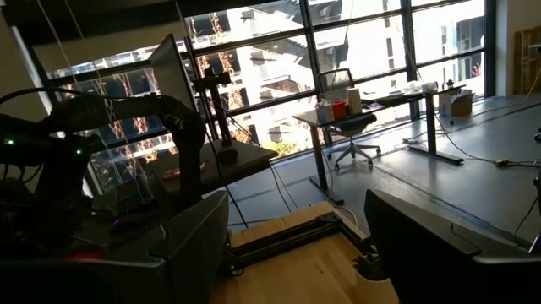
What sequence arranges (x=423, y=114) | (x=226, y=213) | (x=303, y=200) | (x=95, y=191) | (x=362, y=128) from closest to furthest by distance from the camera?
(x=226, y=213), (x=303, y=200), (x=362, y=128), (x=95, y=191), (x=423, y=114)

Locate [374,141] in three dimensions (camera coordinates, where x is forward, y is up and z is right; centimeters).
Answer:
(373.9, 14.5, 134.5)

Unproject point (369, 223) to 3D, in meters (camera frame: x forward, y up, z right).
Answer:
(0.102, -0.027, 0.035)

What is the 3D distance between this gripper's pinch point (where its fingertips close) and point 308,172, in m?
3.294

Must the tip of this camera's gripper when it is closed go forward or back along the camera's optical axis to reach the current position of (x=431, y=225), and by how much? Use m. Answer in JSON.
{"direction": "back", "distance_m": 0.037}

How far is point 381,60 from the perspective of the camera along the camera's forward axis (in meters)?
3.959

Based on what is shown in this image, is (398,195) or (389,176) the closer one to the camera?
(398,195)

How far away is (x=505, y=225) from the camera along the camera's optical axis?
5.920 ft

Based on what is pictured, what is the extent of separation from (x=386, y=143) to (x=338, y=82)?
3.384ft

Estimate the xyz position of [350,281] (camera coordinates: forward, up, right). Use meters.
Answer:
(0.590, -0.281, 0.162)

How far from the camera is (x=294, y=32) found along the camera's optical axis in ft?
11.626

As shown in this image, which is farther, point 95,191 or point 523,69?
point 523,69

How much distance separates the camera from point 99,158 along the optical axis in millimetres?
3320

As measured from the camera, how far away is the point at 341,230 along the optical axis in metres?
0.759

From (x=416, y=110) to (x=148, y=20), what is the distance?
383.4 centimetres

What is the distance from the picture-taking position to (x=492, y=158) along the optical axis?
2681mm

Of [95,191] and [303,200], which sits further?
[95,191]

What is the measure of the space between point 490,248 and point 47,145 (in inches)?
20.79

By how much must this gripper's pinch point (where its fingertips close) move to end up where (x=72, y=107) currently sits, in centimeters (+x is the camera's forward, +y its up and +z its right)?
(32.1, 8.9, -33.4)

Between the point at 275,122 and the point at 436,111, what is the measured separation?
98.15 inches

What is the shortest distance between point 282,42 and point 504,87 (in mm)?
3765

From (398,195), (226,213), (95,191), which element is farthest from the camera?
(95,191)

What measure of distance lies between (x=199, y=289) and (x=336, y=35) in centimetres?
404.0

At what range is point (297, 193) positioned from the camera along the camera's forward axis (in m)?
2.926

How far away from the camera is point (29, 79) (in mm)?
2704

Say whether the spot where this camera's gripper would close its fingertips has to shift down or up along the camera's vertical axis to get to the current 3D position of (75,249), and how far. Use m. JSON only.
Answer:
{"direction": "down", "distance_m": 0.169}

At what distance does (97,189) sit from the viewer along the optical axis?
338.0 cm
